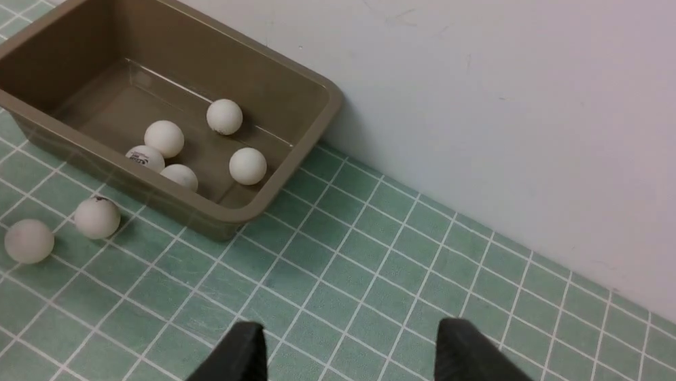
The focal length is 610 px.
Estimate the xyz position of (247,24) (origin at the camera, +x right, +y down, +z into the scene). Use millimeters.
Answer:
(-98, -180, 675)

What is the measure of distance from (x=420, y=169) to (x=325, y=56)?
0.167m

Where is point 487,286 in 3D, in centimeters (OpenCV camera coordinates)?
(16.2, 10.4, 66.7)

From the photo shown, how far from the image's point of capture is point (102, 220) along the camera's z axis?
562 millimetres

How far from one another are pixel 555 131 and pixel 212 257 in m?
0.356

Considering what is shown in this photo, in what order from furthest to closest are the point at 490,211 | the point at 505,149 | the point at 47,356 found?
1. the point at 490,211
2. the point at 505,149
3. the point at 47,356

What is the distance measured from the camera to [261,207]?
54.2cm

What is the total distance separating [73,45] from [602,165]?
1.827ft

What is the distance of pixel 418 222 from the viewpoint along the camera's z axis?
2.299ft

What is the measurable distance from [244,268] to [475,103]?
0.925 ft

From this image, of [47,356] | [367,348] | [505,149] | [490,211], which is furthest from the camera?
[490,211]

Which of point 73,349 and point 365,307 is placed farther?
point 365,307

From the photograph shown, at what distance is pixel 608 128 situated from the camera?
1.882 ft

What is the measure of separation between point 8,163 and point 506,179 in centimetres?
51.3

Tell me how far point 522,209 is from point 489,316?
0.412 ft

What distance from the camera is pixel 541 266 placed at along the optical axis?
2.308 ft

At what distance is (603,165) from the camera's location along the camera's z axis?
23.66 inches

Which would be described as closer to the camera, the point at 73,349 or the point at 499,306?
the point at 73,349

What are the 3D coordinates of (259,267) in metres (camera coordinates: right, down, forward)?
(-0.078, 0.077, 0.613)

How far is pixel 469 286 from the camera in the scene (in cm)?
66.2

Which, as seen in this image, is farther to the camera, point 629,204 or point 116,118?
point 116,118

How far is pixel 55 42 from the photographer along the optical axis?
2.089 ft

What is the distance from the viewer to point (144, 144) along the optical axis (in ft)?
2.184
